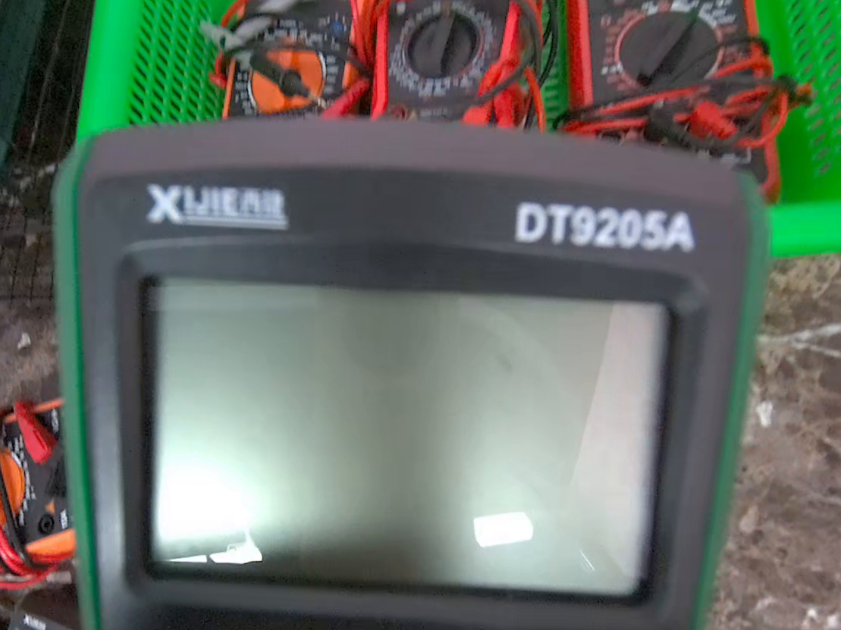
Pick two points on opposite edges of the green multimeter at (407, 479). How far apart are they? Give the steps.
True span ≈ 8.2 cm
Edge pixels: (70, 479), (732, 479)
Span in pixels = 732 - 70 = 662 px
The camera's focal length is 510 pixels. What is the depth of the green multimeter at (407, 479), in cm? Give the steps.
Distance = focal length × true span / span in pixels = 510 × 8.2 / 662 = 6.3 cm
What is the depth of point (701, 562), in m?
0.063
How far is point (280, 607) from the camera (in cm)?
6.4
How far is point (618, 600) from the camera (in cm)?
6.4
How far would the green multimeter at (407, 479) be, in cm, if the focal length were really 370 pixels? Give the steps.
Distance = focal length × true span / span in pixels = 370 × 8.2 / 662 = 4.6 cm
